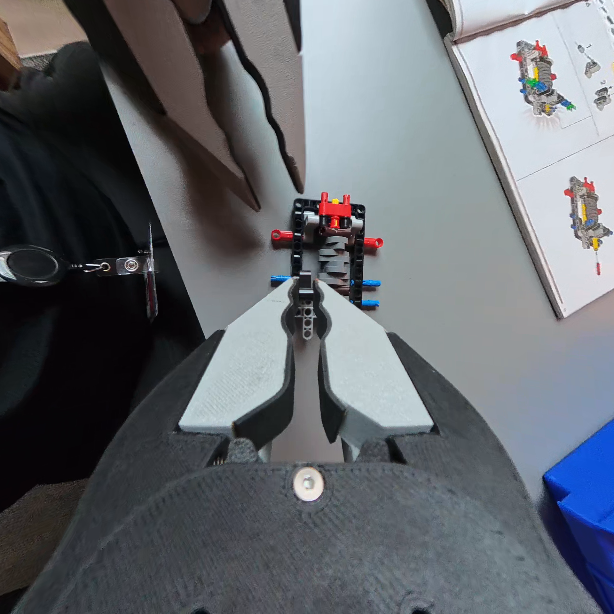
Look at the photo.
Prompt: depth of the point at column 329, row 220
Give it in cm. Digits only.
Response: 18.7

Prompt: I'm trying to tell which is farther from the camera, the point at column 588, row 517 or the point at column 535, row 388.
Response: point at column 535, row 388

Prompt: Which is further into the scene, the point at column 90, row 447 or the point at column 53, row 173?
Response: point at column 90, row 447

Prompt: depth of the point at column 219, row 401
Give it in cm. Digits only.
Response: 7.0

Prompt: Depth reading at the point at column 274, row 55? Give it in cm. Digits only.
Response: 12.1

